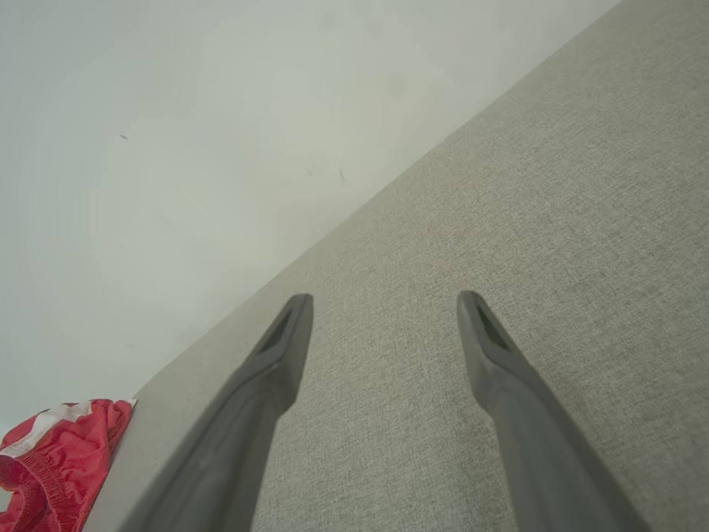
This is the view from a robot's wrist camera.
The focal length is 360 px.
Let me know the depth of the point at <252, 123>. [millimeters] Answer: From the viewpoint of this photo, the point at <252, 123> is 542 mm away.
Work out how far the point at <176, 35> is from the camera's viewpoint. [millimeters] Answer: The camera is separated from the point at <176, 35> by 488 mm.
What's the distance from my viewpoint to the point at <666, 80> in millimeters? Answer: The photo places the point at <666, 80> at a depth of 199 mm.
